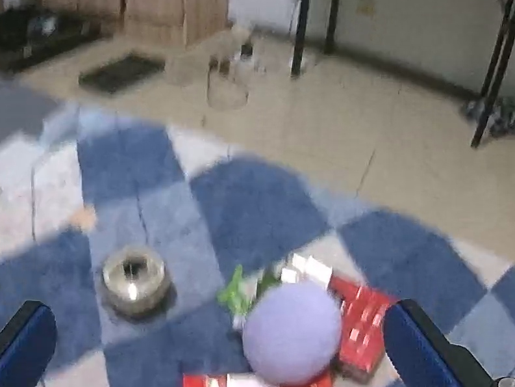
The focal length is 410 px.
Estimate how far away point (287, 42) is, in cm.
213.9
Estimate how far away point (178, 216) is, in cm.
36.8
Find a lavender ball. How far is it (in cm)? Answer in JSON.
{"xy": [292, 334], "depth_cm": 21.3}
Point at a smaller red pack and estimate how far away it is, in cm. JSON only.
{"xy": [364, 323], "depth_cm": 23.7}
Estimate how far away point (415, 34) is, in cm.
172.9
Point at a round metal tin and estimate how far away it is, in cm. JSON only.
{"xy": [136, 278], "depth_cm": 28.2}
